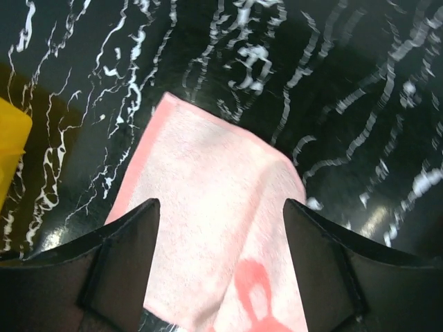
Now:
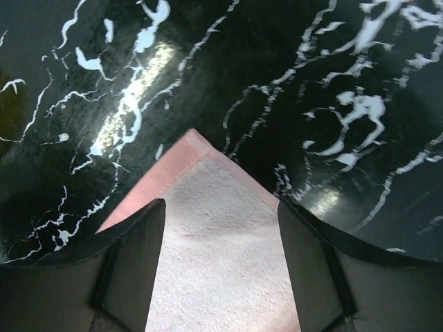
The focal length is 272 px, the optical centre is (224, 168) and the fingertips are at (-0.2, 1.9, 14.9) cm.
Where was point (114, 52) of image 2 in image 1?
[122, 63]
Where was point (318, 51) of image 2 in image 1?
[221, 32]
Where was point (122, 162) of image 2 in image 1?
[134, 123]
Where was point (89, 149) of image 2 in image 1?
[116, 120]
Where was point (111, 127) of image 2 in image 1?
[126, 104]
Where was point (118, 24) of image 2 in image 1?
[122, 48]
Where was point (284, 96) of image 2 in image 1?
[211, 61]
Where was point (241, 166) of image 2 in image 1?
[198, 107]
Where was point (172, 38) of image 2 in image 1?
[148, 47]
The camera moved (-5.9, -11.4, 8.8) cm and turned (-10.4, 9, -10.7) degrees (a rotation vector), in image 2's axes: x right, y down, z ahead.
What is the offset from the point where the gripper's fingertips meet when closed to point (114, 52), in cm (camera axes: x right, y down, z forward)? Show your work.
Match in image 1: (122, 63)
Lens distortion: small
Corrected for the turn = (122, 63) rotated by (10.4, -9, 10.7) degrees = (87, -35)
Disparity in y = -35 - 52 = -87 px
Pixels from centre = -35 - 168 = -203 px
Depth = (focal length · move down - pixels from centre · move ahead) / disparity = (272 · (-11.4) - (-203) · 8.8) / (-87) = (-3100.8 - (-1786.4)) / (-87) = -1314.4 / (-87) = 15.1 cm
Right of the camera ≈ -6.2 cm
Down from the camera ≈ -6.6 cm
From the fingertips = (right, down, depth) - fingertips = (-6.2, -6.6, 15.1) - (-0.2, 1.9, 14.9) = (-6.0, -8.5, 0.2) cm
Between the fingers? no
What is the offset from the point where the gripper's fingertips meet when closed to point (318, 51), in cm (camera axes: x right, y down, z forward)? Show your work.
Match in image 1: (221, 32)
Lens distortion: small
Corrected for the turn = (221, 32) rotated by (10.4, -9, 10.7) degrees = (209, -40)
Disparity in x = 209 - 318 = -109 px
Pixels from centre = 209 - 224 = -15 px
Depth = (focal length · move right - pixels from centre · move ahead) / disparity = (272 · (-5.9) - (-15) · 8.8) / (-109) = (-1604.8 - (-132)) / (-109) = -1472.8 / (-109) = 13.5 cm
Right of the camera = (x - centre x) · depth / focal length = (318 - 224) · 13.5 / 272 = 4.7 cm
Down from the camera = (y - centre y) · depth / focal length = (51 - 168) · 13.5 / 272 = -5.8 cm
From the fingertips = (right, down, depth) - fingertips = (4.7, -5.8, 13.5) - (-0.2, 1.9, 14.9) = (4.9, -7.7, -1.4) cm
Between the fingers? no
